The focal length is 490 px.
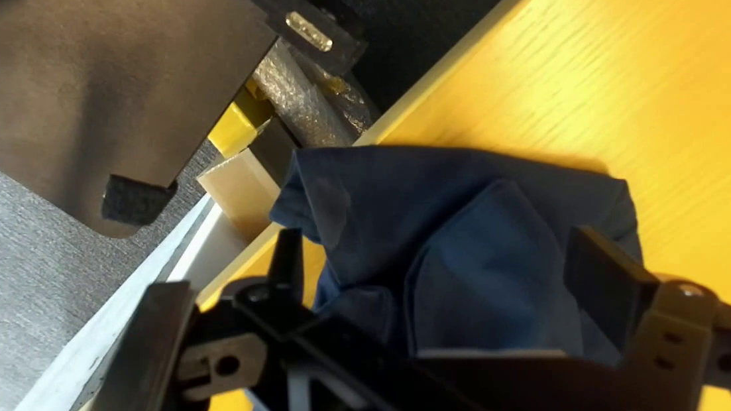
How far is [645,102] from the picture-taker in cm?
23.2

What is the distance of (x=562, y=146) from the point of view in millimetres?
241

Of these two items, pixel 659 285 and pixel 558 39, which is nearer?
pixel 659 285

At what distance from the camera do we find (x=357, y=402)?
0.08 metres

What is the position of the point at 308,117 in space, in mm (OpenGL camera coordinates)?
(-77, 119, -648)

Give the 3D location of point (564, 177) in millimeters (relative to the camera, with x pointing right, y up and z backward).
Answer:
(97, 14, -241)

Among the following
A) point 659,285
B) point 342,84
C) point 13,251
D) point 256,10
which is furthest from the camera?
point 13,251

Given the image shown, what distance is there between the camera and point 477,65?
224mm

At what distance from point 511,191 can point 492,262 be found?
0.113ft

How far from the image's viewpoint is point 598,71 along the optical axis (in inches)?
8.88

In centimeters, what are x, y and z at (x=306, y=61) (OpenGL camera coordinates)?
(-8.0, 19.4, -65.0)

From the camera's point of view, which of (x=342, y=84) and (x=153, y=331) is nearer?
(x=153, y=331)

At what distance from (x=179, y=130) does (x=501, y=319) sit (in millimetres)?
175

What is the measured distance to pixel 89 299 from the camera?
1222 millimetres

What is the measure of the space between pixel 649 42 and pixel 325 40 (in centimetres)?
15.1

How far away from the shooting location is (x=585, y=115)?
0.768 feet

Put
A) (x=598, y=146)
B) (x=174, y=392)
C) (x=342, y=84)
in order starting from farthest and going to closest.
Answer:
(x=342, y=84)
(x=598, y=146)
(x=174, y=392)

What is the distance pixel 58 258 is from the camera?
1170 millimetres

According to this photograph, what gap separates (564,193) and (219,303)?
0.598 ft

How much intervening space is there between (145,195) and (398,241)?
0.13m

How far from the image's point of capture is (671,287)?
121mm

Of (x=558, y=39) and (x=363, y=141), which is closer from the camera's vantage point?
(x=558, y=39)

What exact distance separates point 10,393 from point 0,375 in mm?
68
